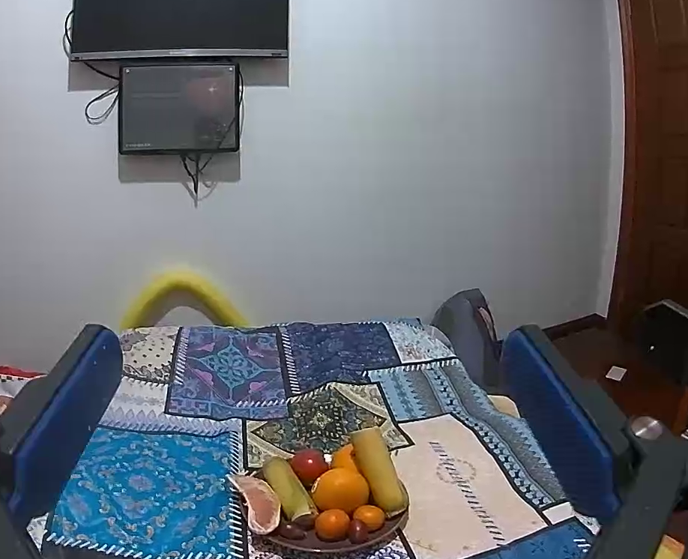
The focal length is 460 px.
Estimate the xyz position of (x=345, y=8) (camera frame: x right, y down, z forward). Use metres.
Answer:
(0.018, -0.949, 1.427)

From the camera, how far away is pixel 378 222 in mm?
1700

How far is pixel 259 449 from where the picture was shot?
626 millimetres

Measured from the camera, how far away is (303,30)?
4.612 feet

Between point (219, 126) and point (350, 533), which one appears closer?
point (350, 533)

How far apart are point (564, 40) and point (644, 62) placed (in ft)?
1.46

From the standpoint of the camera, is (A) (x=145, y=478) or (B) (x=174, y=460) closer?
(A) (x=145, y=478)

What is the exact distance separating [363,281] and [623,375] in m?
1.30

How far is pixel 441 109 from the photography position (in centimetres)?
165.5

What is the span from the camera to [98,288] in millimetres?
1435

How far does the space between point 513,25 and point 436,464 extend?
5.916ft

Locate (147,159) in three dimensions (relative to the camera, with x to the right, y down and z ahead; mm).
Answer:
(-643, -376, 1371)

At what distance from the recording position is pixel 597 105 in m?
1.94

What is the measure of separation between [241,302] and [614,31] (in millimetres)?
2203

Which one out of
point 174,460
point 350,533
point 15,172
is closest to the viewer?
point 350,533

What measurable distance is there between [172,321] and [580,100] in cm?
203.3

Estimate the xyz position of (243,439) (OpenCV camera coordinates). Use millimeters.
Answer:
(-142, 240, 640)

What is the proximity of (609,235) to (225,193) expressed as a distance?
1.92 metres

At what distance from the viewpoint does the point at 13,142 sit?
1196mm

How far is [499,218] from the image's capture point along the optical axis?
188.5cm

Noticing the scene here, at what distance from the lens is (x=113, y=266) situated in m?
1.43

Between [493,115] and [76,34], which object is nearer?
[76,34]

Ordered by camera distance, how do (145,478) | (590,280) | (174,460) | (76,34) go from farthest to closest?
(590,280), (76,34), (174,460), (145,478)
